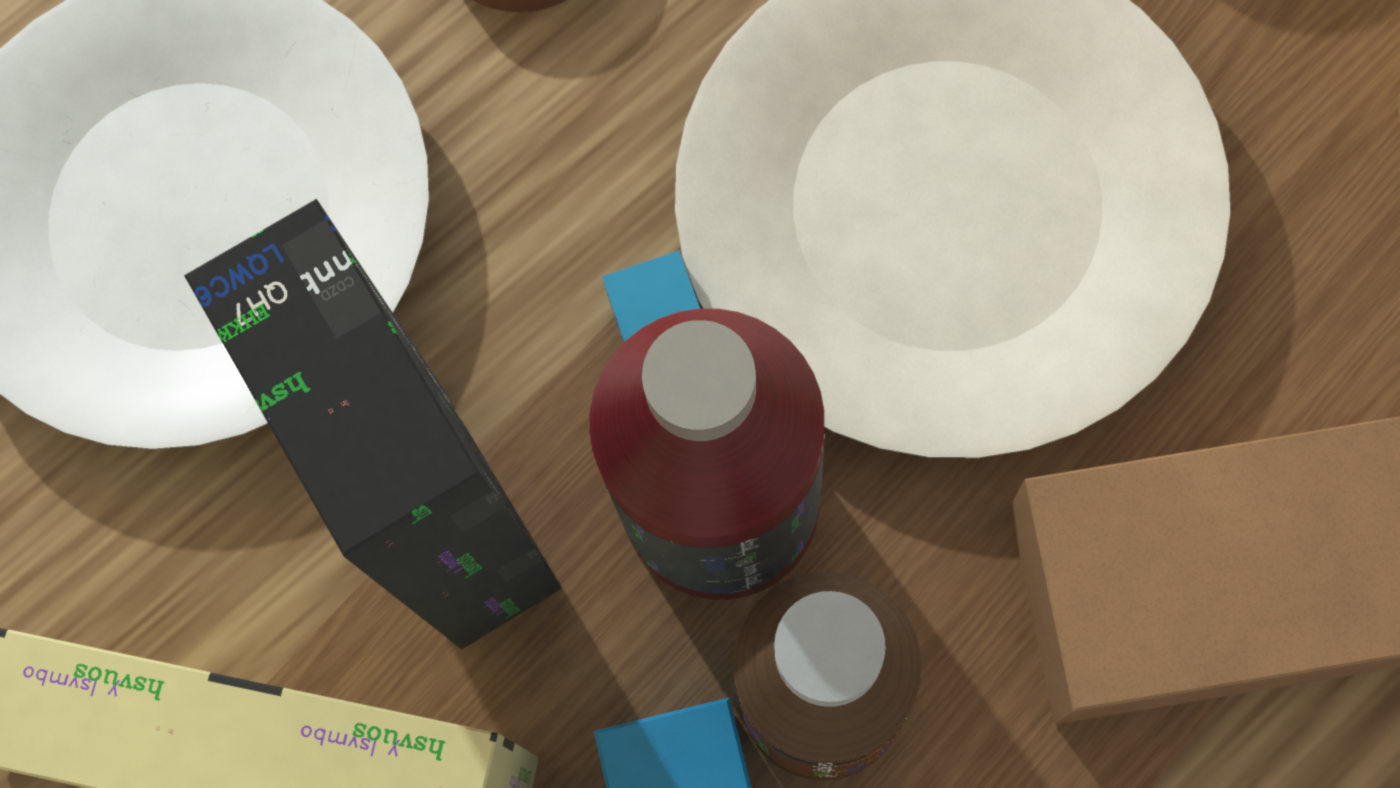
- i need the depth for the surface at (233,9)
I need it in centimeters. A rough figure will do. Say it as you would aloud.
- seventy-two centimetres
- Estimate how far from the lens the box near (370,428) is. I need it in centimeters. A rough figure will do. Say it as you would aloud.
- fifty centimetres
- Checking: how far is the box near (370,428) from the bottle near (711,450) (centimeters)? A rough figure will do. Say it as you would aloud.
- nine centimetres
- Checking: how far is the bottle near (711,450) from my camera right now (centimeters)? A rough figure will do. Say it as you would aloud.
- fifty-four centimetres
